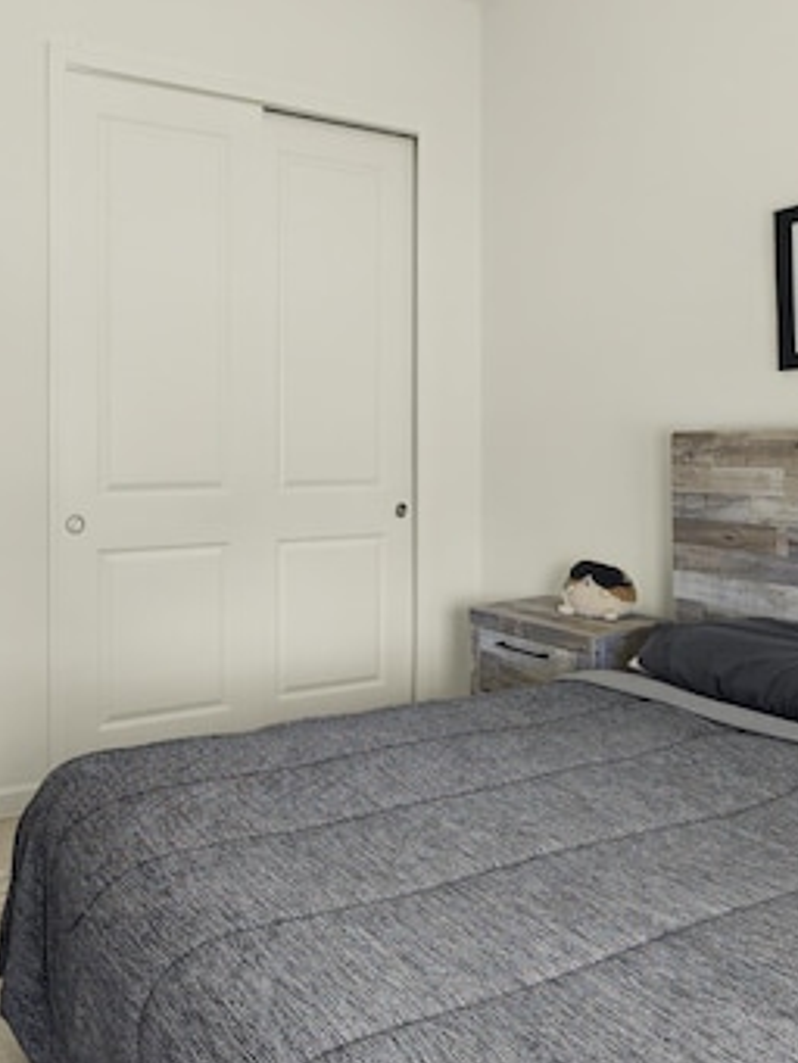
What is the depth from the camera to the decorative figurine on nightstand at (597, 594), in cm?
283.2
